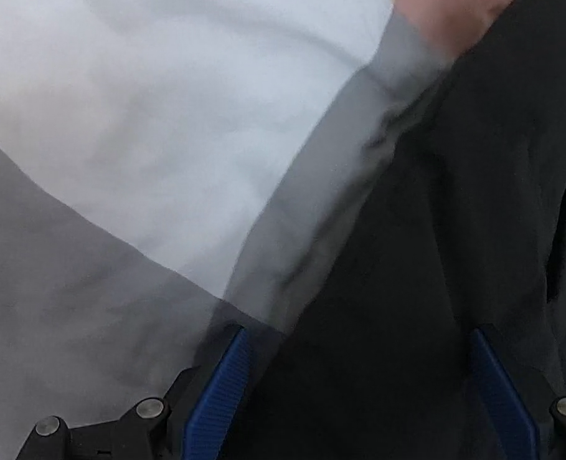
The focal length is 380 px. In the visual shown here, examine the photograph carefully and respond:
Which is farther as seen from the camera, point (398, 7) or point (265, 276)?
point (398, 7)

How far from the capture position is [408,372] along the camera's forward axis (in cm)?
10.3

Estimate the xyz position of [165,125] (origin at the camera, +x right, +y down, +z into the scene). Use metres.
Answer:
(-0.037, -0.031, 0.112)

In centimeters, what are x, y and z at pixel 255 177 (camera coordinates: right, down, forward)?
(-0.9, -1.7, 12.5)

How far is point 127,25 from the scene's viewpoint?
0.343 feet

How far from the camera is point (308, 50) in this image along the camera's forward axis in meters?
0.132

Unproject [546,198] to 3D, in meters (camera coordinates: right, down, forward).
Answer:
(0.102, -0.013, 0.124)

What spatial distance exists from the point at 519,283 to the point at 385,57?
10.8 cm

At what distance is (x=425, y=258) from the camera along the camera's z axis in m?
0.110

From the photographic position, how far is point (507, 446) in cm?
6.8

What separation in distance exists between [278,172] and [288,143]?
1.1 cm

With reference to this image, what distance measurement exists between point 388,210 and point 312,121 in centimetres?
4.3

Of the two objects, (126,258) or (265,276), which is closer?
(126,258)

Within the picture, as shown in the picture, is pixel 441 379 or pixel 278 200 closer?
pixel 441 379

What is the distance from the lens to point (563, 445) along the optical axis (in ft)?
0.174

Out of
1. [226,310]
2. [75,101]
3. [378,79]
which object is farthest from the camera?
[378,79]

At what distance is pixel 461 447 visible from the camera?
9.8 centimetres

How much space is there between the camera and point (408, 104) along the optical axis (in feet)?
0.508

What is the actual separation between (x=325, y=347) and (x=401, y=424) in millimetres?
33

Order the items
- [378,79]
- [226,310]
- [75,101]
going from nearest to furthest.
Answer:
[75,101]
[226,310]
[378,79]

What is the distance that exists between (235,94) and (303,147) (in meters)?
0.031

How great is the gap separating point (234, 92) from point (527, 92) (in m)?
0.113

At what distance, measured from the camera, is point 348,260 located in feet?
0.391
